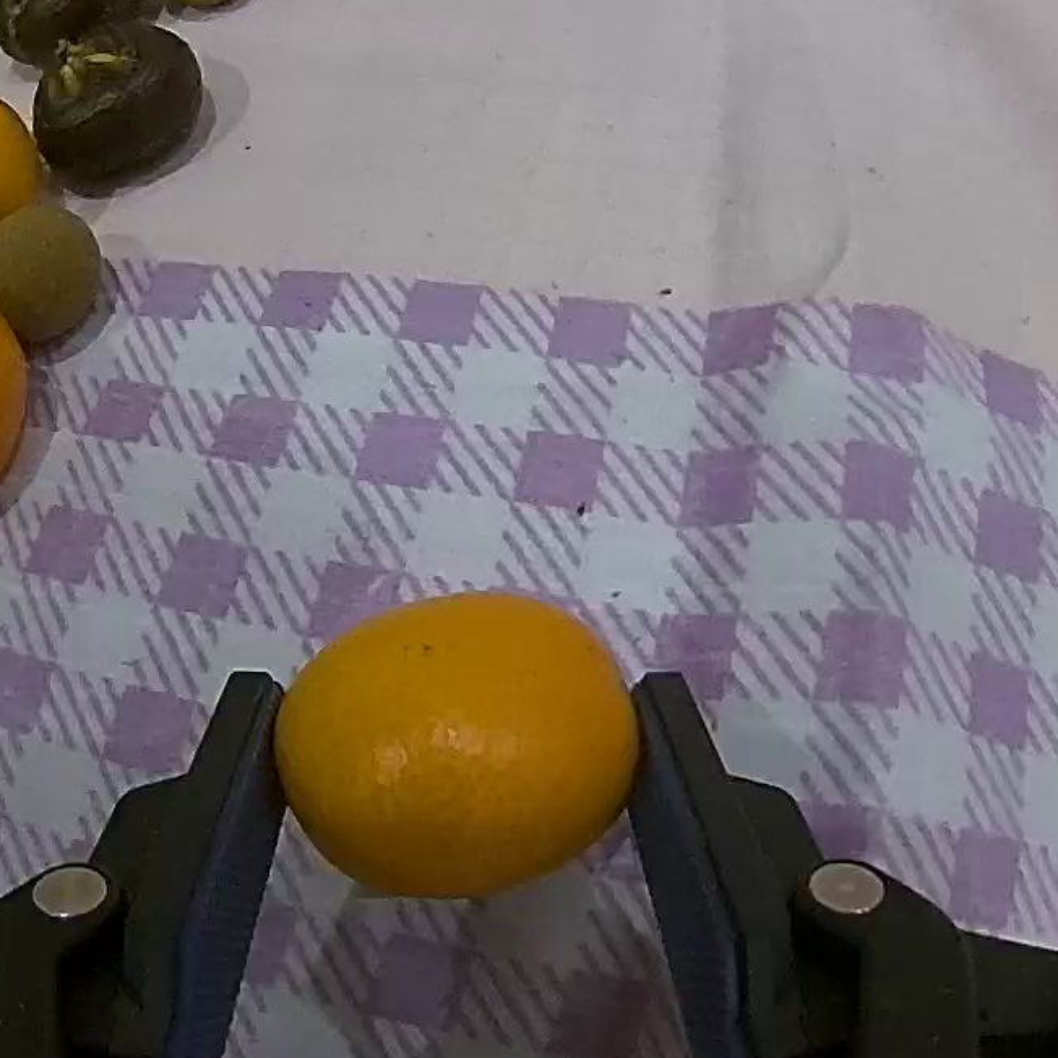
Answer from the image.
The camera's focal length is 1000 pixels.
Locate the dark brown fruit at <122, 93> first; is the orange at <456, 745> on its left or right side in the image? right
Can you confirm whether the orange at <456, 745> is wider than 0.06 m? Return a boolean. false
The dark brown fruit at <122, 93> is the goal; which way does the orange at <456, 745> move relative to the camera: farther or closer? farther
Moving the orange at <456, 745> toward the dark brown fruit at <122, 93>: up or down, as seen in the picture? up
